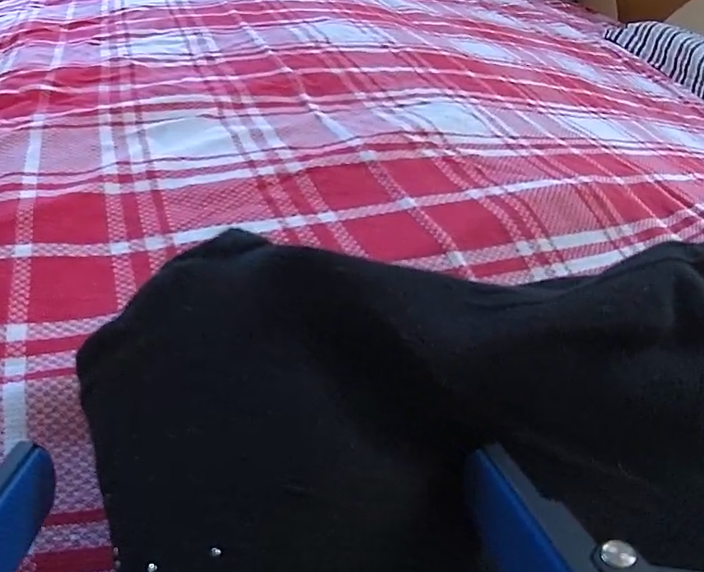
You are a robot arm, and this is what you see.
1. Depth comparison between the surface at (557, 396) and the surface at (216, 222): which is farther?
the surface at (216, 222)
2. how far away is the surface at (449, 2) from the camera in this shot
In cm, please. Roughly is fine.
67 centimetres
3. Is it more than 6 centimetres from the camera to the surface at (398, 354)? (Y/N)
Y
4. The surface at (468, 115): less than 50 centimetres from camera? (Y/N)
Y
5. How far is the surface at (39, 397) from me, looking through this camera, in cm? Roughly is fine.
12 centimetres
6. Depth estimate for the surface at (568, 177), please. In cm, please. Roughly is fine.
28 centimetres
7. What is the Euclidean distance between the surface at (468, 115) and the surface at (557, 396), in cm? Roughly is fine.
25 centimetres
8. What is the Euclidean distance between the surface at (398, 354) and the surface at (449, 2), in cm? Roughly is fine.
72 centimetres
